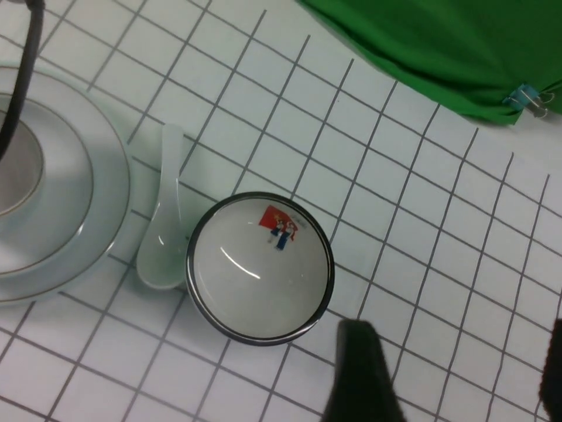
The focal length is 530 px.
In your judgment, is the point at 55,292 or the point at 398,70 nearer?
the point at 55,292

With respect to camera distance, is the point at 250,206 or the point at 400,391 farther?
the point at 400,391

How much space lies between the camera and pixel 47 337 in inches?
14.75

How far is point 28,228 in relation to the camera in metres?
0.357

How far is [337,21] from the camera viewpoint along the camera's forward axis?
1.710ft

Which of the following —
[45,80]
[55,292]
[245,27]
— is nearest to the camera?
[55,292]

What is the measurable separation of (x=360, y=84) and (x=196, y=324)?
10.88 inches

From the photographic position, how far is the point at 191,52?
46.9 centimetres

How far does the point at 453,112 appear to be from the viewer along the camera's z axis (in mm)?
542

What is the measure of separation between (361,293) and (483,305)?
0.408 ft

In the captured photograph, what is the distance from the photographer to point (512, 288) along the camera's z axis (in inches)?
20.09

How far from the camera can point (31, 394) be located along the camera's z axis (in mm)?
363

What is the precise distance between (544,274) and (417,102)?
20.9cm

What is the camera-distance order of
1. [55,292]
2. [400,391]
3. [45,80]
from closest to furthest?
[55,292] → [45,80] → [400,391]

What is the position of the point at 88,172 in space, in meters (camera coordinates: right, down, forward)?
(-0.135, -0.027, 0.371)

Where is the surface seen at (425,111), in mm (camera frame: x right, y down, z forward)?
(144, -98, 533)

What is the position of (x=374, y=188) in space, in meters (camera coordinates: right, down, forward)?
(0.086, -0.021, 0.492)

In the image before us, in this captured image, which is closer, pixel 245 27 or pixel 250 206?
pixel 250 206

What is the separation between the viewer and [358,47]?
1.715 feet

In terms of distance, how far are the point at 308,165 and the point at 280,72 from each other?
9.1 cm

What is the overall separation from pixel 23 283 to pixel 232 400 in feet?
0.569

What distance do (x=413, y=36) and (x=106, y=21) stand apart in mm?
279

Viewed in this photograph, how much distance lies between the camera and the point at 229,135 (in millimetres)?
460
